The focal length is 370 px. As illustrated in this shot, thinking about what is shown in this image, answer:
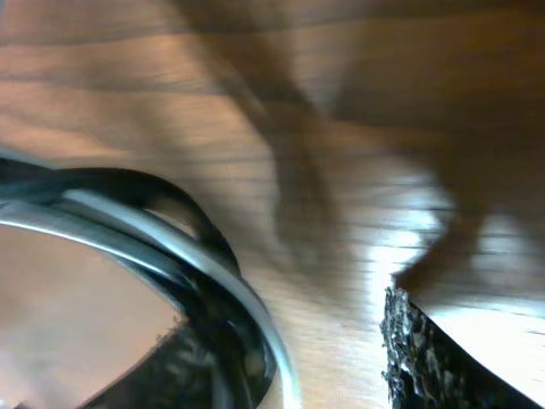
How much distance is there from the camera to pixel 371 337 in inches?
4.24

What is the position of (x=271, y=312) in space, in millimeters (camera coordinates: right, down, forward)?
(0, 37, 128)

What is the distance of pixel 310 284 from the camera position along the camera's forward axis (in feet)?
0.362

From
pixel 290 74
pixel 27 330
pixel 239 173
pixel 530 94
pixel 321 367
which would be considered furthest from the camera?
pixel 27 330

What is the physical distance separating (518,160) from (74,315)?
0.818ft

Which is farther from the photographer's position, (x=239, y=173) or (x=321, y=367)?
(x=321, y=367)

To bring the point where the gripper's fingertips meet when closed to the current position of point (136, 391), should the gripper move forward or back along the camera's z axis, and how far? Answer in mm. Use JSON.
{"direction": "back", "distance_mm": 34}

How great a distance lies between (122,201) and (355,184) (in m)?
0.094

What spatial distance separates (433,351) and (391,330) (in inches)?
0.74

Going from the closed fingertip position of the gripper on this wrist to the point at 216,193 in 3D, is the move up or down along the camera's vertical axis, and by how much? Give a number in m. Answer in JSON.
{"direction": "up", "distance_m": 0.038}

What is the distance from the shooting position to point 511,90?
0.061m

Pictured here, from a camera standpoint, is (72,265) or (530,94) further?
(72,265)

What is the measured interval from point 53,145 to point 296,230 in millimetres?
107

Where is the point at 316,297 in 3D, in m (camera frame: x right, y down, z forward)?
(0.013, 0.028, 0.112)

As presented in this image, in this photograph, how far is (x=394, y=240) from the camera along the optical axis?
0.088m

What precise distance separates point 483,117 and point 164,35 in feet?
0.254

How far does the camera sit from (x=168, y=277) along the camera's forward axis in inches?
5.69

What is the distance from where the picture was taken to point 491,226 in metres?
0.074

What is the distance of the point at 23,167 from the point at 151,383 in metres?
0.149

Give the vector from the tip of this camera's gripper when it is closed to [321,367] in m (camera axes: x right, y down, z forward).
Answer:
(0.011, 0.022, 0.033)

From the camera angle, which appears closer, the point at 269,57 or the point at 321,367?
the point at 269,57

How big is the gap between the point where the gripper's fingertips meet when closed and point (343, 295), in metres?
0.020

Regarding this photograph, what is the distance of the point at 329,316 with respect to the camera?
11.3 cm

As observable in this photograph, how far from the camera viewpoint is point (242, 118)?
0.310 ft

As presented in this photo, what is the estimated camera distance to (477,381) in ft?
0.188

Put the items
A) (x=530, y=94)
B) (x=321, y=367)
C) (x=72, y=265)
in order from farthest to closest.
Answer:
1. (x=72, y=265)
2. (x=321, y=367)
3. (x=530, y=94)

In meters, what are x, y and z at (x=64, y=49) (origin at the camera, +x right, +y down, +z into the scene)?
(-0.065, -0.048, 0.118)
